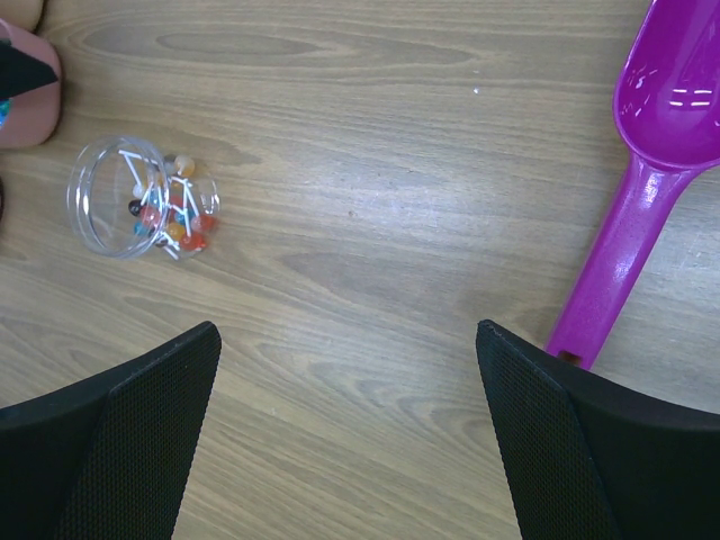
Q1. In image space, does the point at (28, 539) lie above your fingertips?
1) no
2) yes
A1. 1

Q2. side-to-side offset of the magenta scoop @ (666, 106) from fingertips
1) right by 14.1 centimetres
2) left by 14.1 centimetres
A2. 1

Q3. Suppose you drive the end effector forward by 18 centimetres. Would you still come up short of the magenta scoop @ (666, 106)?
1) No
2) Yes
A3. 1

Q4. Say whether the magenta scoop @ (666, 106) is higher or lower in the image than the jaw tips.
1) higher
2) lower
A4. 1

